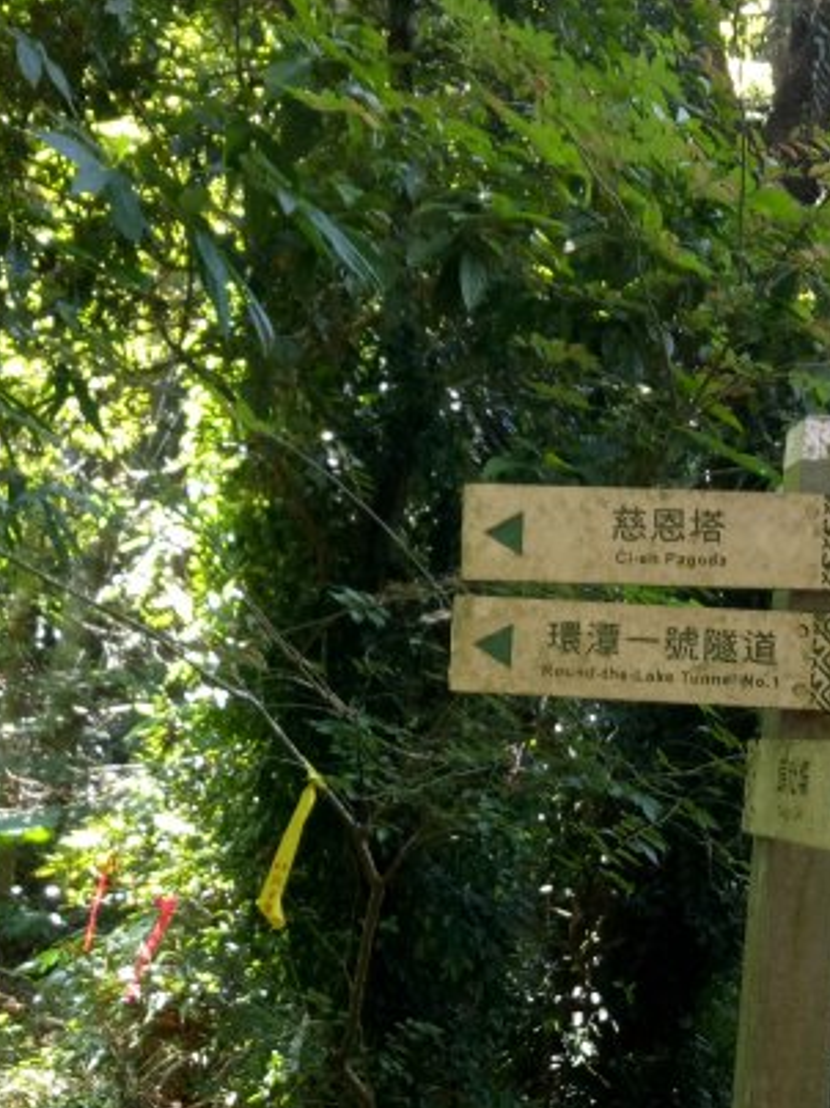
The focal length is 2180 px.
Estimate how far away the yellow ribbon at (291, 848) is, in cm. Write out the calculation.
Opposite edges: (311, 770), (266, 925)
True span parallel to the image plane: about 31.2 cm
Apparent span = sqrt((311 - 266)^2 + (925 - 770)^2) = 161 px
Distance from the camera = focal length * true span / apparent span = 2180 * 31.2 / 161 = 422.5 cm
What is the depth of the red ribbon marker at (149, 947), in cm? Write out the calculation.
Opposite edges: (170, 895), (131, 999)
True span parallel to the image plane: about 32.4 cm
Apparent span = sqrt((170 - 131)^2 + (999 - 895)^2) = 111 px
Distance from the camera = focal length * true span / apparent span = 2180 * 32.4 / 111 = 636.3 cm
